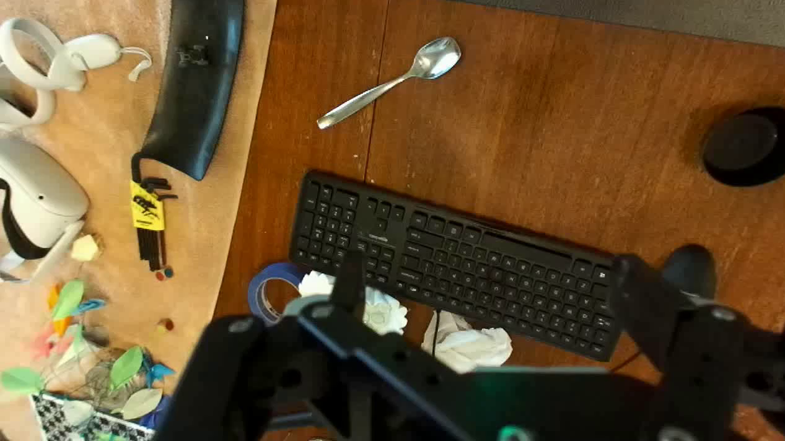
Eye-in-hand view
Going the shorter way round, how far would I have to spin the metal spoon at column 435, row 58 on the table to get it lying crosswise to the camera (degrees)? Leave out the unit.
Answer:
32
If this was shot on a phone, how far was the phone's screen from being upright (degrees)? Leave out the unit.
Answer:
68
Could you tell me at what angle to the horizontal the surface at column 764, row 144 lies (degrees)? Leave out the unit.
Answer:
5
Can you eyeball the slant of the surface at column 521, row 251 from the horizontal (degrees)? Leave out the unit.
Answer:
6
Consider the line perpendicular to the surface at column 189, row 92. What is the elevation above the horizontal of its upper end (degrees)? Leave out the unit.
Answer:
85
